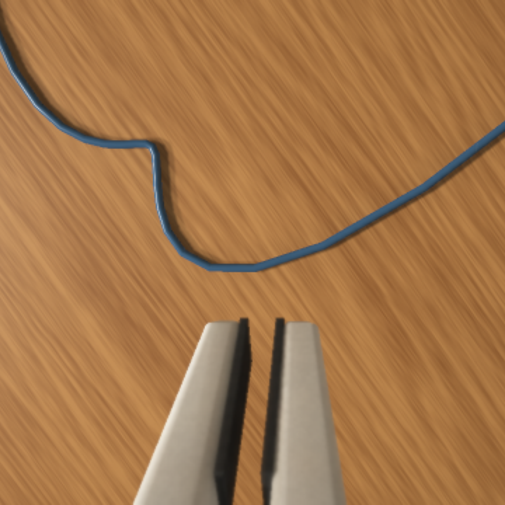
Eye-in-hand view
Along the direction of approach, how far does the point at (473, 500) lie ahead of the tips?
2.2 inches
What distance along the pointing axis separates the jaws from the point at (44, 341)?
3.5 inches
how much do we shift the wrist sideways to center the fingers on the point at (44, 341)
3.6 inches to the left
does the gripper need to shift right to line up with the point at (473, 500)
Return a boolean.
true
